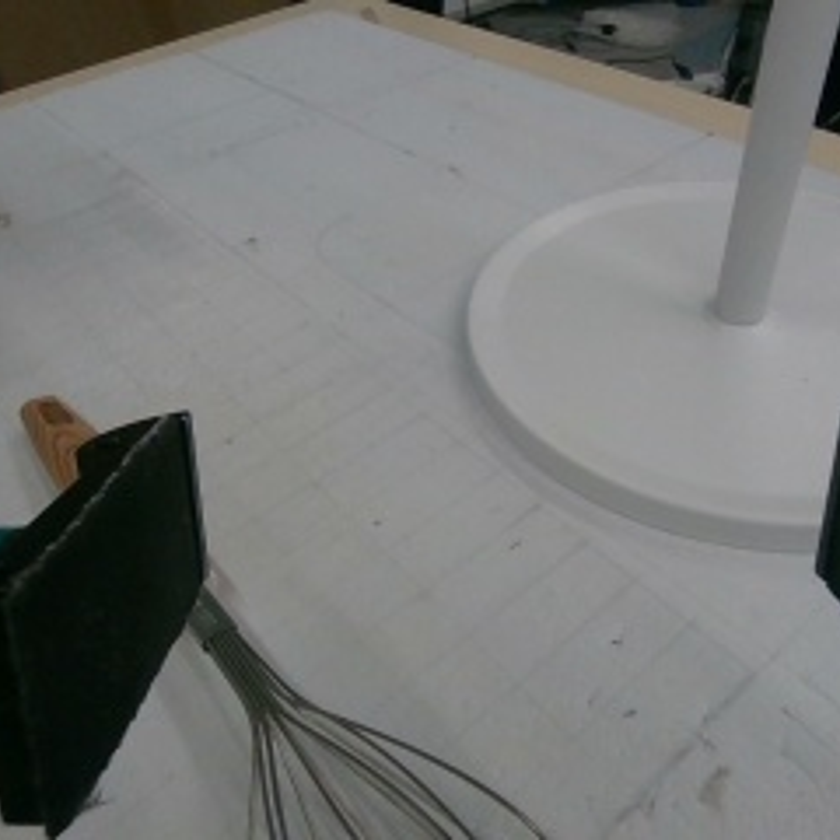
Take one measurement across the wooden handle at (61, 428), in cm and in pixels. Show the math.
Real span ≈ 1.9 cm
Edge pixels: (37, 454), (76, 414)
Span in pixels = √((76 - 37)² + (454 - 414)²) = 56 px
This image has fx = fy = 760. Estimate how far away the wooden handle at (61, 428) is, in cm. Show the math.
Distance = focal length · real span / span in pixels = 760 · 1.9 / 56 = 25.8 cm
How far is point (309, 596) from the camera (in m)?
0.224
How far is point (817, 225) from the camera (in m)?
0.328
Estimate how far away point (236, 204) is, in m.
0.407
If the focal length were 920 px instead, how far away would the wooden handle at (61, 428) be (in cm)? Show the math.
Distance = focal length · real span / span in pixels = 920 · 1.9 / 56 = 31.2 cm
